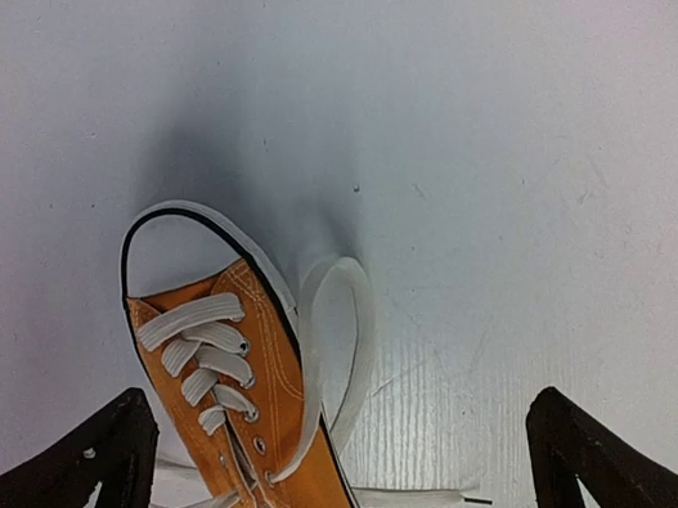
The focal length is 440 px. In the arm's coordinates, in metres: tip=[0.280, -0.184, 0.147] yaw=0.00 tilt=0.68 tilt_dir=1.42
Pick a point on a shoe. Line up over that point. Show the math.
Shoe: at (218, 324)
Spot straight below the gripper: (316, 344)
Gap right in the picture ≈ -0.048 m
Gap up in the picture ≈ 0.014 m
Picture right, in the arm's axes = (cos(yaw), sin(yaw)) = (cos(0.00), sin(0.00)) = (1.000, 0.000)
Picture up, in the arm's axes = (-sin(yaw), cos(yaw)) = (0.000, 1.000)
Move = gap right · picture right + gap up · picture up = -0.048 · (1.000, 0.000) + 0.014 · (0.000, 1.000) = (-0.048, 0.014) m
Goal = tip + move = (0.280, -0.184) + (-0.048, 0.014) = (0.232, -0.170) m
Distance to move = √((-0.048)² + 0.014²) = 0.050 m
Lined up already (within 0.02 m)? 0.050 ≥ 0.02, so no
